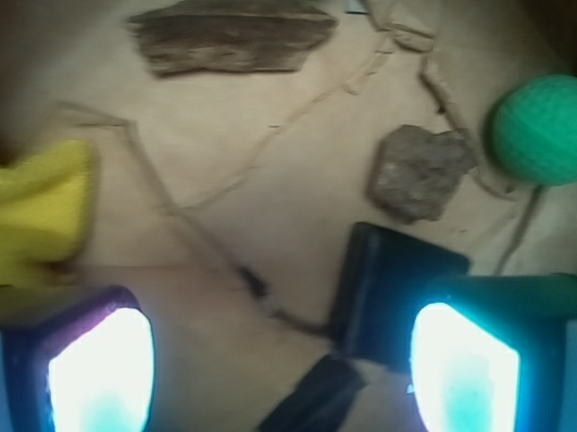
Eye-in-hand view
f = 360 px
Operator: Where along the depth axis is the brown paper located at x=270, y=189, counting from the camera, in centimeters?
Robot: 13.6
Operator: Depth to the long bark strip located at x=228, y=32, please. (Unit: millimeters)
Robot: 115
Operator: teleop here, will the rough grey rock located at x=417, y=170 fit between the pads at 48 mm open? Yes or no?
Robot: Yes.
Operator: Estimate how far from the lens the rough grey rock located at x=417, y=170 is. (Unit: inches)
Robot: 4.7
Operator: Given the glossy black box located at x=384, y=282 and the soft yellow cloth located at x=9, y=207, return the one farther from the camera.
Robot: glossy black box
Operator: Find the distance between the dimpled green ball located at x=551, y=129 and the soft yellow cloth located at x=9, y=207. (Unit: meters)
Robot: 0.171
